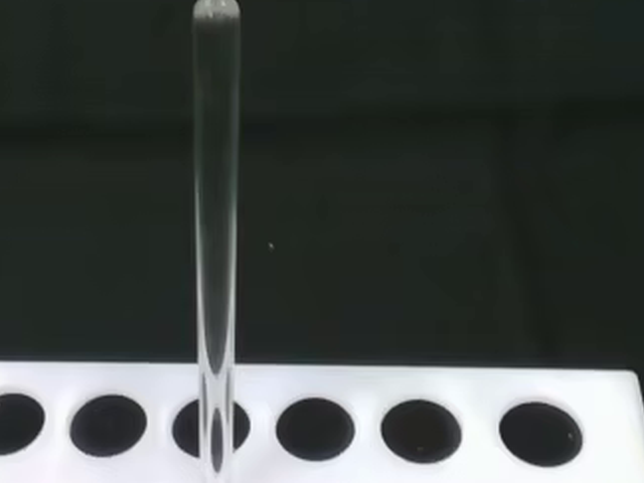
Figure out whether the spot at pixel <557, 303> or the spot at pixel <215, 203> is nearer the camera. spot at pixel <215, 203>
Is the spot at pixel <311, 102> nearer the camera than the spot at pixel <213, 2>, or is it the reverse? spot at pixel <213, 2>
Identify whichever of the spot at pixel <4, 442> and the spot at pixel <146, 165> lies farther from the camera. spot at pixel <146, 165>
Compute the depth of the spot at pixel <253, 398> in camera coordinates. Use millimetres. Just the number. 337
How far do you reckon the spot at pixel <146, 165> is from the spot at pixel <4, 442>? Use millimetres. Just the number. 199
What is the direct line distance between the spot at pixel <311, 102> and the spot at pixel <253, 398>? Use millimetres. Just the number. 238
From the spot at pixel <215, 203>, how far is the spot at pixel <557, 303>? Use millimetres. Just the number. 275
